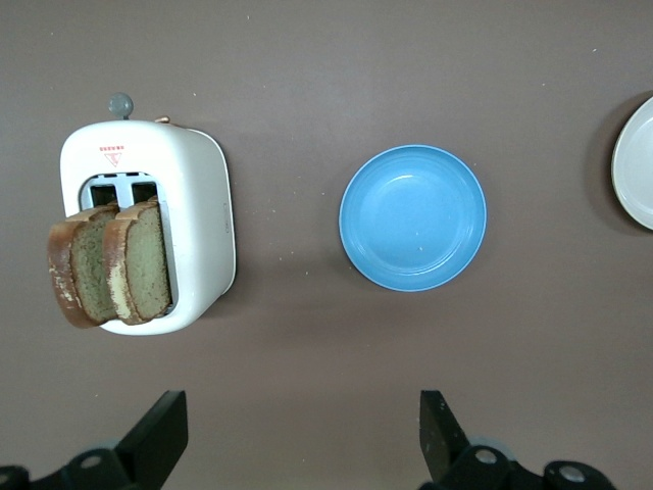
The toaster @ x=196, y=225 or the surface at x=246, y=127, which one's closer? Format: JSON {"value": "toaster @ x=196, y=225"}
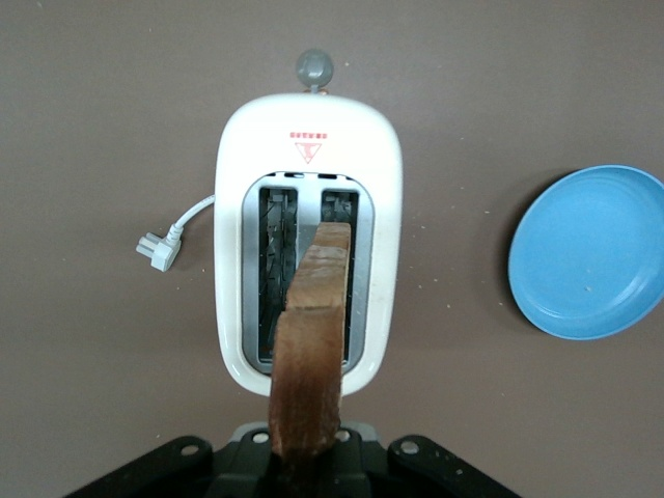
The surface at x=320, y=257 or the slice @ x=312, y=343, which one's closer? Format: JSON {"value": "slice @ x=312, y=343"}
